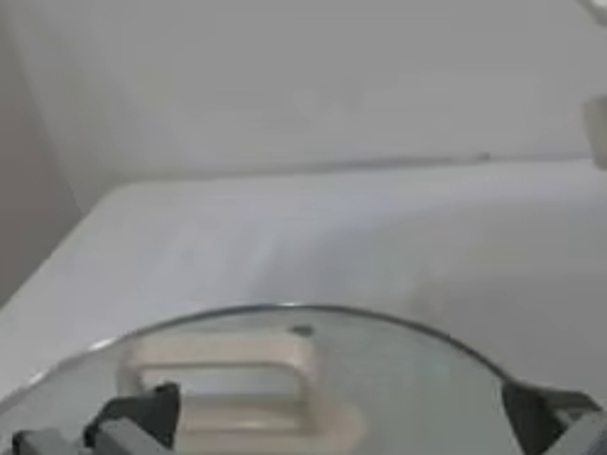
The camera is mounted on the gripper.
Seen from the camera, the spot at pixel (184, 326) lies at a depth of 47.9 centimeters.
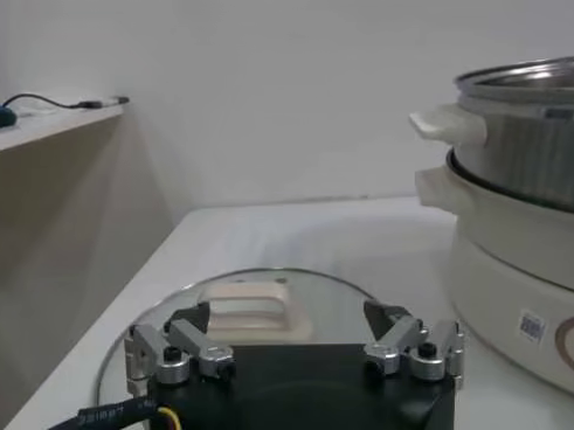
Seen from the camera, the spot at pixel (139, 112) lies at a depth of 68.4 centimeters.
